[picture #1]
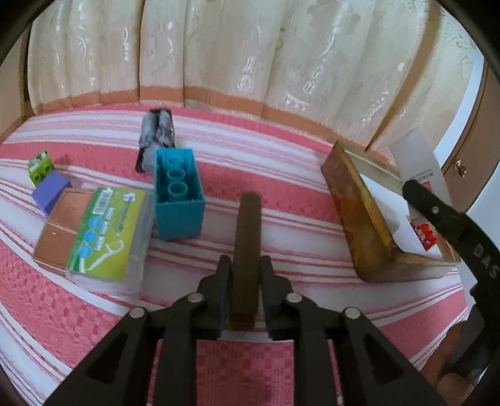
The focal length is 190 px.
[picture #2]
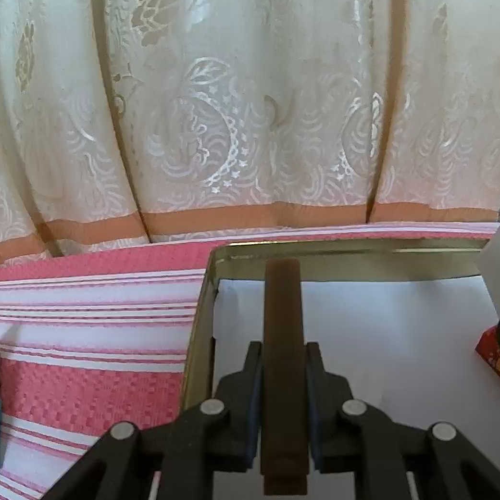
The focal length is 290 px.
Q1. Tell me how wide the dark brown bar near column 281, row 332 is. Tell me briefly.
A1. My estimate is 1.5 cm.

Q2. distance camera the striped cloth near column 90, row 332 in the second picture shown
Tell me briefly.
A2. Approximately 20.5 cm.

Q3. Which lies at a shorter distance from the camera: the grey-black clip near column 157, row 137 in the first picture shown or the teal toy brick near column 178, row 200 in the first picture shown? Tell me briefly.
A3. The teal toy brick is closest.

